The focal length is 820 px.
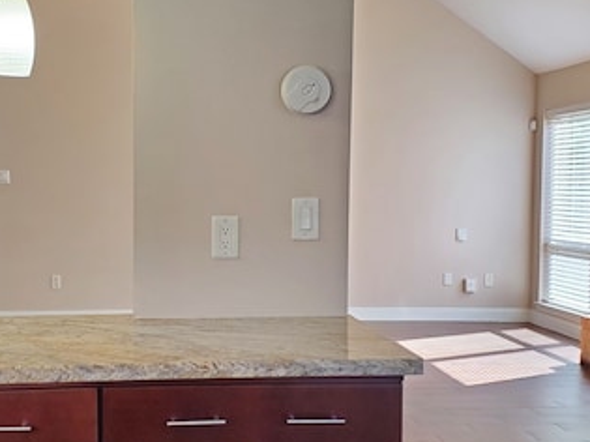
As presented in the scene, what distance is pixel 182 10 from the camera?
2.38 m

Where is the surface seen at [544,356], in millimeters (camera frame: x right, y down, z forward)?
(1989, 1100, 6859)

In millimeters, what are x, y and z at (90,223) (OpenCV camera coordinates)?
(-1862, 25, 7385)

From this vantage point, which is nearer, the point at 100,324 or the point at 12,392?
the point at 12,392

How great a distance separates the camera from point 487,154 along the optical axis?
8511 millimetres

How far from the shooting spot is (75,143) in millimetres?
7338

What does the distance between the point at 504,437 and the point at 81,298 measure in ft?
13.9

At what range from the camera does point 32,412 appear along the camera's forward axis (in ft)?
5.74

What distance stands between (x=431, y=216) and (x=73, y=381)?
695 cm

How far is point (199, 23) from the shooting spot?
2391 mm

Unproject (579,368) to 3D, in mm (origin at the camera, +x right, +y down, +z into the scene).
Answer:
(2128, 1115, 6445)

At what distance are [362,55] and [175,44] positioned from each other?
611cm

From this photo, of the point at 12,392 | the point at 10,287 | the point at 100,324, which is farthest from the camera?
the point at 10,287

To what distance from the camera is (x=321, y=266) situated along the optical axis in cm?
247

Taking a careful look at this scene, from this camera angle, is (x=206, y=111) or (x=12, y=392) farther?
(x=206, y=111)

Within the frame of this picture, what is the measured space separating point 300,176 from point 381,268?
605 cm

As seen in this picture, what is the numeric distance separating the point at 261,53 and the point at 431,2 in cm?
633

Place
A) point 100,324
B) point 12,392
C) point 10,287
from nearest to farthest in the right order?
point 12,392
point 100,324
point 10,287

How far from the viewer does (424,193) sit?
8447mm

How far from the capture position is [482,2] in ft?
25.2

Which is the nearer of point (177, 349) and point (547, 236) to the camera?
point (177, 349)

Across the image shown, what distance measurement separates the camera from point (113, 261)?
745cm

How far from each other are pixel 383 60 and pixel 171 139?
20.5ft
